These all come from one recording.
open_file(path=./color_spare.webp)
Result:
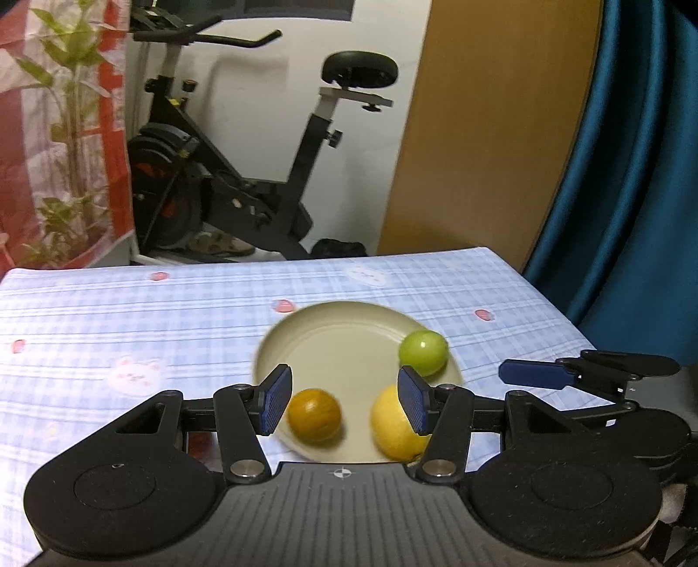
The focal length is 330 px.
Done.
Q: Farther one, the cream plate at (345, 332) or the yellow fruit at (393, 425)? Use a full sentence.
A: From the camera's viewpoint, the farther of the cream plate at (345, 332) and the yellow fruit at (393, 425) is the cream plate.
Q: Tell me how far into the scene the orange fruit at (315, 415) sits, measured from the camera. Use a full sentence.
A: The orange fruit at (315, 415) appears at a camera distance of 0.230 m.
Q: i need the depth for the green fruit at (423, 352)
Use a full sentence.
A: The picture puts the green fruit at (423, 352) at a depth of 0.291 m.
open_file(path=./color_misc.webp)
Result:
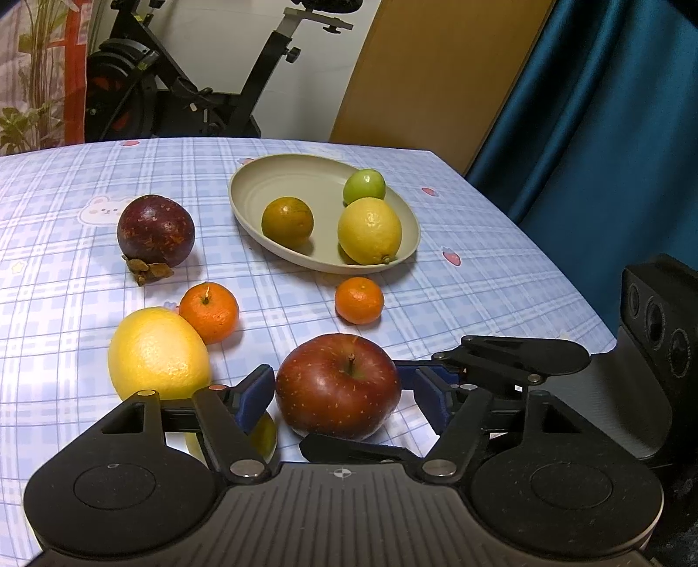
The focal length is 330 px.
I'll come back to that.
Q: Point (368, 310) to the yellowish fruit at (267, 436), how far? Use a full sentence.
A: The straight-line distance between point (368, 310) and the yellowish fruit at (267, 436) is 0.123 m.
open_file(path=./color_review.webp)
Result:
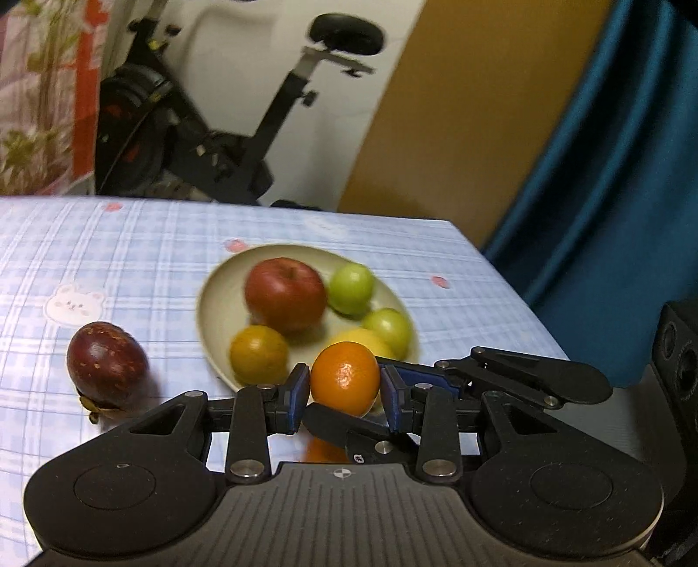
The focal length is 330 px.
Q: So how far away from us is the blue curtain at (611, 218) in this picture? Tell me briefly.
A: The depth of the blue curtain at (611, 218) is 0.378 m.
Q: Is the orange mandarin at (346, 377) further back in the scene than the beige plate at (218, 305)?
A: no
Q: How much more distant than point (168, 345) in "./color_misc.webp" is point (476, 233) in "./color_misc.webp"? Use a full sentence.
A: With point (168, 345) in "./color_misc.webp" set to zero depth, point (476, 233) in "./color_misc.webp" sits at 0.292 m.
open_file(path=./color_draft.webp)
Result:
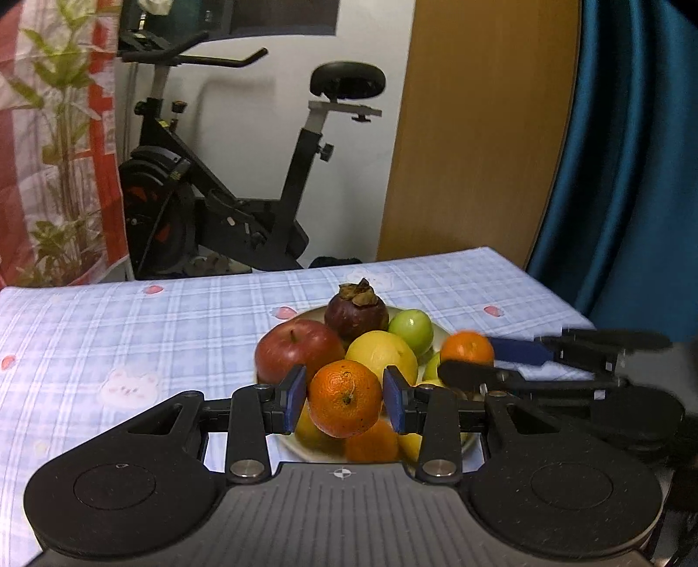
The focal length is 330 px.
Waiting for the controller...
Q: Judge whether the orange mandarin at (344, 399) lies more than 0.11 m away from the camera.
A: yes
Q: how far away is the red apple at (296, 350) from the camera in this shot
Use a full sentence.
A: The depth at the red apple at (296, 350) is 0.232 m.
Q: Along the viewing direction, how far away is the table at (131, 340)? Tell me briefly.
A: The table at (131, 340) sits 0.289 m from the camera.
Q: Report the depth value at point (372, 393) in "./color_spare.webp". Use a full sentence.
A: The picture puts point (372, 393) in "./color_spare.webp" at a depth of 0.293 m.
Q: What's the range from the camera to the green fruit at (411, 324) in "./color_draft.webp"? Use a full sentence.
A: The camera sees the green fruit at (411, 324) in "./color_draft.webp" at a depth of 0.288 m.
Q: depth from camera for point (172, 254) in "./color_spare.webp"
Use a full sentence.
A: The z-distance from the camera to point (172, 254) in "./color_spare.webp" is 1.198 m.
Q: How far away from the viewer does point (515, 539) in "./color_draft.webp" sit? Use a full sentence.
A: The distance between the lens and point (515, 539) in "./color_draft.webp" is 0.036 m.
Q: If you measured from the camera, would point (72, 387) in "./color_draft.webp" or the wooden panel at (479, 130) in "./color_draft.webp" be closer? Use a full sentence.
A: Looking at point (72, 387) in "./color_draft.webp" and the wooden panel at (479, 130) in "./color_draft.webp", the camera sits closer to point (72, 387) in "./color_draft.webp".
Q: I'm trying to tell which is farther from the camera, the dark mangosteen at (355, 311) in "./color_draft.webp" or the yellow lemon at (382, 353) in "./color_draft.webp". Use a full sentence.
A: From the camera's viewpoint, the farther of the dark mangosteen at (355, 311) in "./color_draft.webp" and the yellow lemon at (382, 353) in "./color_draft.webp" is the dark mangosteen.
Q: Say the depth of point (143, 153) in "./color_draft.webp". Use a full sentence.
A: Looking through the camera, point (143, 153) in "./color_draft.webp" is about 0.891 m away.
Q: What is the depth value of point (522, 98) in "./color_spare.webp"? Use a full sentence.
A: The range from the camera to point (522, 98) in "./color_spare.webp" is 0.423 m.
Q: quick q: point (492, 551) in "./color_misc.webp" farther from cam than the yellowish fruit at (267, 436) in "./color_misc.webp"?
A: no
